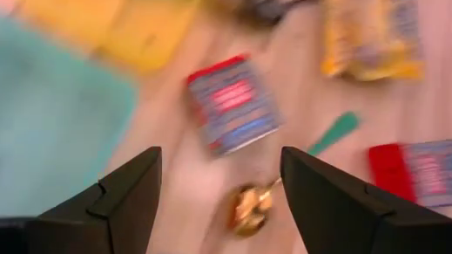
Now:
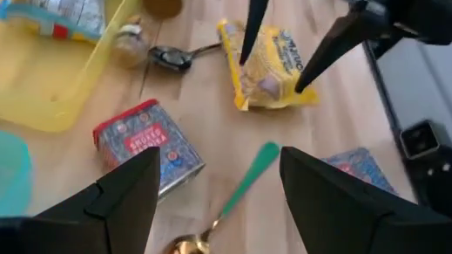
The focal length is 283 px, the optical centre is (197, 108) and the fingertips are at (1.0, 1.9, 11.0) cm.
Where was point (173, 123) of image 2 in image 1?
[258, 82]
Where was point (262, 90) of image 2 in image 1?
[356, 58]
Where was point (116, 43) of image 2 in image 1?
out of view
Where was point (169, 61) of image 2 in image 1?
[262, 13]
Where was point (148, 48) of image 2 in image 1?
out of view
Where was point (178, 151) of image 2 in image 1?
[259, 112]
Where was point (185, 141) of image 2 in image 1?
[265, 103]
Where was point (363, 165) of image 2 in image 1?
[451, 159]
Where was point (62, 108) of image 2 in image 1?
[156, 53]
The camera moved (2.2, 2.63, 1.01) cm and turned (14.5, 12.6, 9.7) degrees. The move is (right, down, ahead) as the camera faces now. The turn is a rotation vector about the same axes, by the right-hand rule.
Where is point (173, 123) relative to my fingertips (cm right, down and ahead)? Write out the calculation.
In image 1: (258, 82)
Lens distortion: small
Corrected for the turn = (258, 82) rotated by (-14.5, -12.6, -9.7) degrees = (196, 149)
Parallax in y = 149 - 123 = 26 px
Pixels from centre = 149 - 108 = 41 px
Depth = (focal length * move down - pixels from centre * move ahead) / parallax = (283 * 2.63 - 41 * 1.01) / 26 = (744.29 - 41.41) / 26 = 702.88 / 26 = 27.0 cm
Right of the camera = (x - centre x) * depth / focal length = (173 - 197) * 27.0 / 283 = -2.3 cm
Down from the camera = (y - centre y) * depth / focal length = (123 - 108) * 27.0 / 283 = 1.4 cm
From the fingertips = (right, down, depth) - fingertips = (-2.3, 1.4, 27.0) - (1.0, 1.9, 11.0) = (-3.3, -0.5, 16.0) cm
Between the fingers? no
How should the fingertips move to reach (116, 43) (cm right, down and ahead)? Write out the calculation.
In image 1: out of view, so can't triangulate
Depth by eye ~ 31.4 cm
Right of the camera = (x - centre x) * depth / focal length = (116 - 197) * 31.4 / 283 = -9.0 cm
Down from the camera = (y - centre y) * depth / focal length = (43 - 108) * 31.4 / 283 = -7.2 cm
From the fingertips = (right, down, depth) - fingertips = (-9.0, -7.2, 31.4) - (1.0, 1.9, 11.0) = (-10.0, -9.1, 20.4) cm
Between the fingers? no
